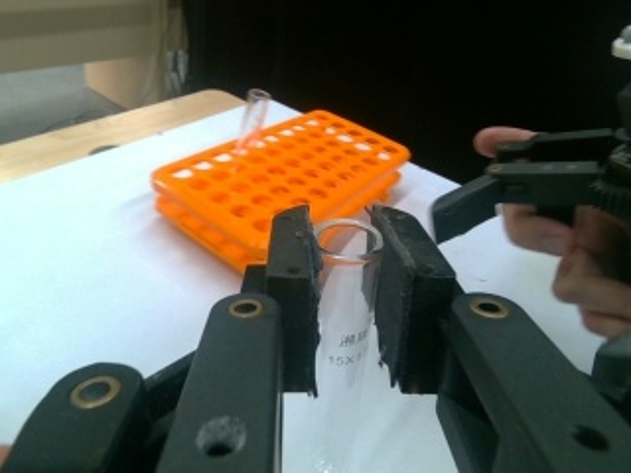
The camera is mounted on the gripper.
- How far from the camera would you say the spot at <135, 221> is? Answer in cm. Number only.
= 35
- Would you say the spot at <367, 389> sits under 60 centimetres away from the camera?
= Yes
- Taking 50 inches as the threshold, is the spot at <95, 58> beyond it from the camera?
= Yes
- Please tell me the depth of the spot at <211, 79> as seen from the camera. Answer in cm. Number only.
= 144
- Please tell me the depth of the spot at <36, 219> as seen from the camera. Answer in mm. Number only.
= 333
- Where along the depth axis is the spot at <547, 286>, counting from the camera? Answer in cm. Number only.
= 39
